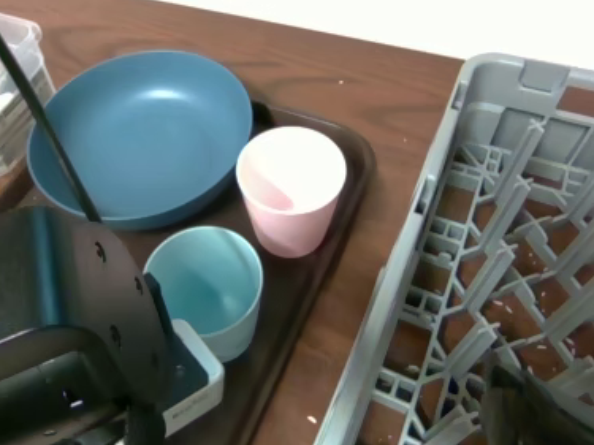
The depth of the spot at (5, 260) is 11 centimeters.
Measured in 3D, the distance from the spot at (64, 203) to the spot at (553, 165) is 41 centimeters.
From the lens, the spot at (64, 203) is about 41 centimeters away.
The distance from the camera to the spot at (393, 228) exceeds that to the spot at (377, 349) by 15 centimeters.
